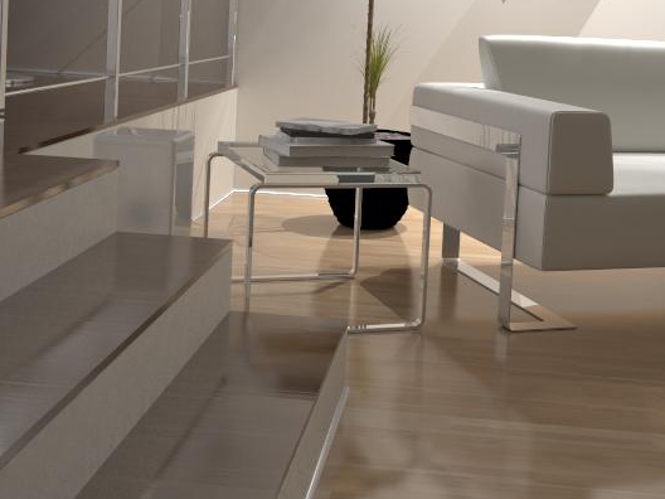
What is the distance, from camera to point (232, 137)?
4.59 metres

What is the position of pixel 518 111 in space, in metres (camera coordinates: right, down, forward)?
(0.47, -0.34, 2.75)

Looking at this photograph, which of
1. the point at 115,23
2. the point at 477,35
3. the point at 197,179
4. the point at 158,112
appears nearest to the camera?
the point at 115,23

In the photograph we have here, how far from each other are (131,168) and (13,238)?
71 centimetres

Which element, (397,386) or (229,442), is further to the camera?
(397,386)

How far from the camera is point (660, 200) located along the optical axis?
273cm

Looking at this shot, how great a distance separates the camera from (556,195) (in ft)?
8.70

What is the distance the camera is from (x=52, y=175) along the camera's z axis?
2.11m

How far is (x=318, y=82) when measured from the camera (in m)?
4.55

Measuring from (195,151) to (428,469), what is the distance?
7.29ft

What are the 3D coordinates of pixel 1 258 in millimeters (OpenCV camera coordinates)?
(-525, 11, 1804)

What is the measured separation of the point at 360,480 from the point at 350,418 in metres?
0.28

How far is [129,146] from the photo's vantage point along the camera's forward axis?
2517 mm

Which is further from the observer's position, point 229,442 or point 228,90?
point 228,90

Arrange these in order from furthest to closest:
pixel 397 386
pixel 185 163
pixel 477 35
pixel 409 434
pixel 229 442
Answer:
pixel 477 35 → pixel 185 163 → pixel 397 386 → pixel 409 434 → pixel 229 442

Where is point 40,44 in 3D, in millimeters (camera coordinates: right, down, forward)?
(-1240, -867, 4667)

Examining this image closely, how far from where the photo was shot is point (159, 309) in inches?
71.6

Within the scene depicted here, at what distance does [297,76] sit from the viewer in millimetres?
4554

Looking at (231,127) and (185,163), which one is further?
(231,127)

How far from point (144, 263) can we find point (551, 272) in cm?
174

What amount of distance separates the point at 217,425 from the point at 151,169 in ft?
3.00

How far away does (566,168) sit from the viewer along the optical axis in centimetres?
263

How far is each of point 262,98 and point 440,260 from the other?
135 cm
